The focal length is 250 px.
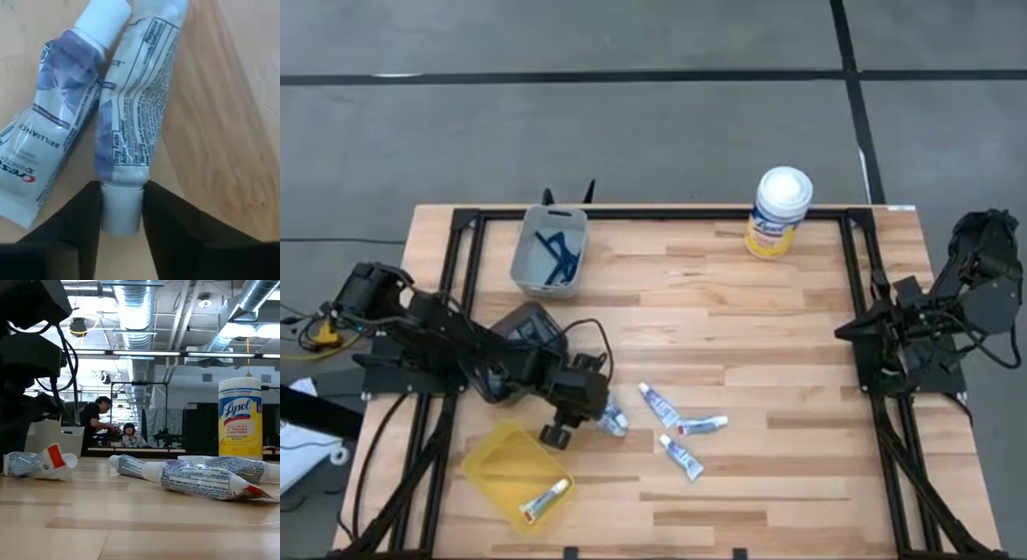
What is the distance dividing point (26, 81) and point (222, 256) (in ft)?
0.33

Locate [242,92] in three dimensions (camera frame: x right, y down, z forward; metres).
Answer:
(0.047, -0.022, 0.125)

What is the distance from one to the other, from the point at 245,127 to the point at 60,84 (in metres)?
0.09

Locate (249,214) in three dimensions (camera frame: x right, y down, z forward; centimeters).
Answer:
(4.9, 3.4, 12.4)

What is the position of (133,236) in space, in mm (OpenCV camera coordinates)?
(-3, 43, 113)

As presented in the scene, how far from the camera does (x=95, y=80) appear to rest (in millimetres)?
94

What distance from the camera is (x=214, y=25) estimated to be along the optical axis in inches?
4.88

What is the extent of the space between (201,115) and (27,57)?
0.274 ft

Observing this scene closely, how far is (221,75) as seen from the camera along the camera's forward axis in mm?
124

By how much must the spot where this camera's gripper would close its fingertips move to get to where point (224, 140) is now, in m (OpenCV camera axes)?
(0.046, -0.020, 0.013)

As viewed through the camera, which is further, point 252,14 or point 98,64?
point 252,14

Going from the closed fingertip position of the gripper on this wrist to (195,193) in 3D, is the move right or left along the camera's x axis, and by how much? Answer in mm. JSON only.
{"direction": "right", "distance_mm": 32}

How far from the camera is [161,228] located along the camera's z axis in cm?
8.2

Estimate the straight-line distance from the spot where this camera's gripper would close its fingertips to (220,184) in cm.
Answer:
4.5

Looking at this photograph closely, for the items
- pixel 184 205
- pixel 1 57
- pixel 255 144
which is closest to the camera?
pixel 184 205

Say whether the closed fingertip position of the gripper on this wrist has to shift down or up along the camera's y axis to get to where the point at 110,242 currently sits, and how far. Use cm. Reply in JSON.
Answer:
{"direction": "down", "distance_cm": 2.6}

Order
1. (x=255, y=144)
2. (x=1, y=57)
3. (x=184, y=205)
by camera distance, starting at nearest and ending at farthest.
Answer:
1. (x=184, y=205)
2. (x=1, y=57)
3. (x=255, y=144)

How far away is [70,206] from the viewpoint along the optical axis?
75 millimetres

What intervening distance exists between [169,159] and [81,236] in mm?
67

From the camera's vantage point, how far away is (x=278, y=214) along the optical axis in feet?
0.41

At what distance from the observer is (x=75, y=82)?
0.303 ft

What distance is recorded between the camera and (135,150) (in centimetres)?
9.2

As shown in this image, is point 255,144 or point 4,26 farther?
point 255,144

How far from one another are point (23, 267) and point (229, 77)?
117 mm

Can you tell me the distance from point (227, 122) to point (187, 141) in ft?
0.07

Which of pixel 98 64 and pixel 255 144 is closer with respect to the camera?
pixel 98 64

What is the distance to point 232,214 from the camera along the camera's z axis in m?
0.12
